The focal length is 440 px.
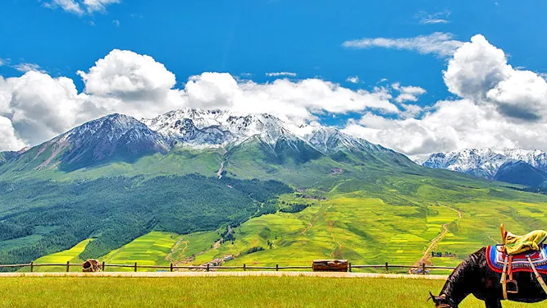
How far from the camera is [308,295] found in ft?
82.4

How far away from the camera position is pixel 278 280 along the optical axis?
33.5m

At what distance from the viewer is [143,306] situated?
21411 mm

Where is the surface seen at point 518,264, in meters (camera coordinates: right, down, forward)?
(6.39, 2.92, 11.85)

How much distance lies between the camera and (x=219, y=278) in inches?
1462

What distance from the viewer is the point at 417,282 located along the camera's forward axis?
33769 mm

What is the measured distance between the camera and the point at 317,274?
39.8 meters

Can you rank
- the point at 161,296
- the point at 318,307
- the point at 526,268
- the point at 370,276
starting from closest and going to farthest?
the point at 526,268 → the point at 318,307 → the point at 161,296 → the point at 370,276

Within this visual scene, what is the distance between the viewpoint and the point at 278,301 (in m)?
23.0

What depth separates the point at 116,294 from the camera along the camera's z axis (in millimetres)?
26300

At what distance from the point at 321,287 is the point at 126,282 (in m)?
15.4

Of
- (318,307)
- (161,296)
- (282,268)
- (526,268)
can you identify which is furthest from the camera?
(282,268)

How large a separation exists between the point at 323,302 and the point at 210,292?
780 centimetres

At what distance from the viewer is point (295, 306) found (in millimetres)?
21038

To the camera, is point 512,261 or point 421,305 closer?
point 512,261

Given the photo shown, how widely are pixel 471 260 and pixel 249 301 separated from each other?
13.2m

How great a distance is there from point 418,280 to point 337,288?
11.3 metres

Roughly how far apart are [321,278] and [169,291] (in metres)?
12.9

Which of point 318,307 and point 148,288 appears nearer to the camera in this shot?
point 318,307

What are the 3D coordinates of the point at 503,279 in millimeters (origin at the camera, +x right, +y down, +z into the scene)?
(6033, 3321, 11903)

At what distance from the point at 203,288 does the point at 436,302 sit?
63.3ft

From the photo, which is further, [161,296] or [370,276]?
[370,276]

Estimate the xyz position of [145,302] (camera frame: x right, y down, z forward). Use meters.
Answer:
(-6.71, 7.80, 22.67)
